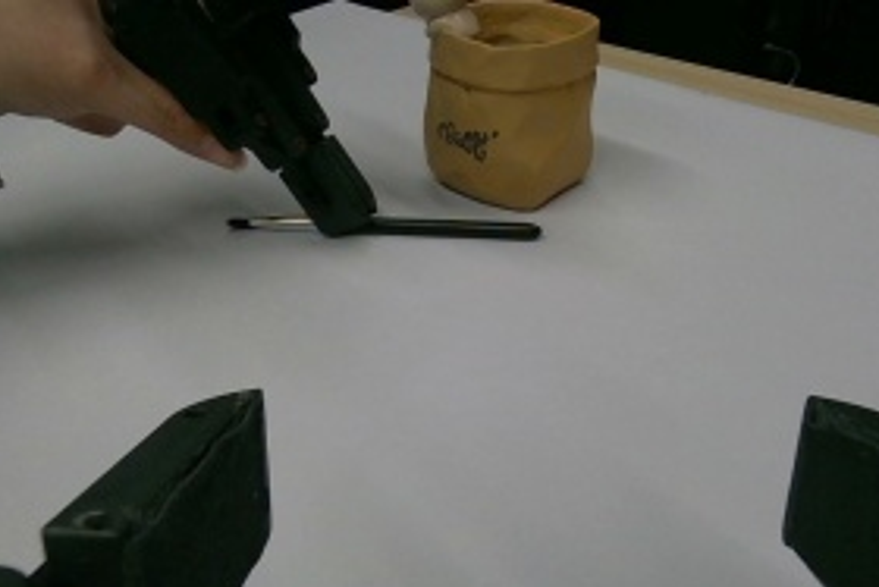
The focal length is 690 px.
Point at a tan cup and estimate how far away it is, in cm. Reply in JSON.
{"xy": [510, 76], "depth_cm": 28.9}
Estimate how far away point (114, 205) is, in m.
0.37
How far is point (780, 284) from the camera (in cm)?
27.5
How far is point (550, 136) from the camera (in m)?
0.31
